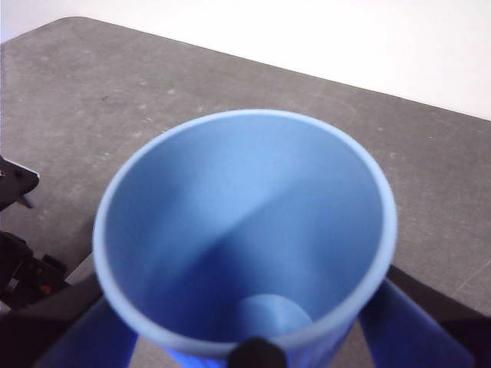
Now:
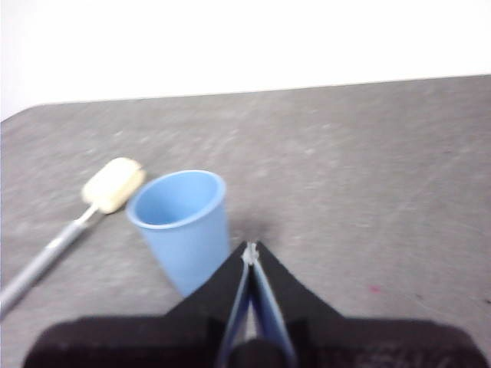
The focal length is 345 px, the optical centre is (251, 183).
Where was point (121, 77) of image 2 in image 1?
[180, 18]
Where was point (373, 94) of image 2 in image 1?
[443, 127]
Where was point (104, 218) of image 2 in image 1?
hidden
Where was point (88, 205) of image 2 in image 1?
hidden
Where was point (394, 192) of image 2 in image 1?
[454, 265]
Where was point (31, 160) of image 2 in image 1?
[76, 98]
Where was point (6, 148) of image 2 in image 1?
[46, 70]
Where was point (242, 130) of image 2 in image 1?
hidden
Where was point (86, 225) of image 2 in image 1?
hidden
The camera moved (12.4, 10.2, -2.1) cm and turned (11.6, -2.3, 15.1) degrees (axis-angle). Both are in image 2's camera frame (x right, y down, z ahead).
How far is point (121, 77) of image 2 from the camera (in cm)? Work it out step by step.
Same point in image 1: (180, 18)
Lens distortion: small
With the camera's turn undone = (180, 18) rotated by (-11.6, 2.3, -15.1) degrees = (170, 118)
Shift in x = 170 - 121 = 49 px
Pixels from centre = 170 - 251 = -81 px
Depth = (focal length * move right - pixels from centre * move ahead) / shift = (345 * 12.4 - (-81) * (-2.1)) / 49 = (4278 - 170.1) / 49 = 4107.9 / 49 = 83.8 cm
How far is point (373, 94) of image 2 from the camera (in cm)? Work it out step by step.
Same point in image 1: (443, 127)
Lens distortion: small
With the camera's turn undone = (443, 127) rotated by (-11.6, 2.3, -15.1) degrees = (444, 147)
Shift in x = 444 - 373 = 71 px
Pixels from centre = 444 - 251 = 193 px
Depth = (focal length * move right - pixels from centre * move ahead) / shift = (345 * 12.4 - 193 * (-2.1)) / 71 = (4278 - (-405.3)) / 71 = 4683.3 / 71 = 66.0 cm
